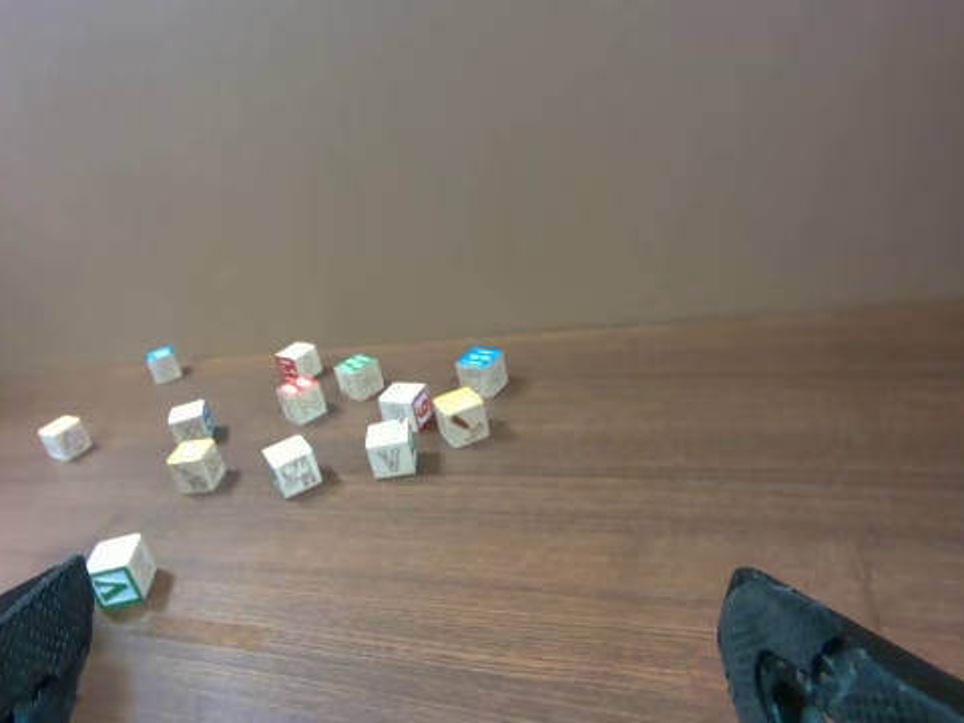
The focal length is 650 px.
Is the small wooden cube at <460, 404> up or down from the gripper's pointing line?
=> down
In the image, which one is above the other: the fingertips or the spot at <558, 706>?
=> the fingertips
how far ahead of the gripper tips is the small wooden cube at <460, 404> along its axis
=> 34.4 cm
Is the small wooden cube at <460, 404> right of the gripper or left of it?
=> right
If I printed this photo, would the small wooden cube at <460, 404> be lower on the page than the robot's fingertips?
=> no
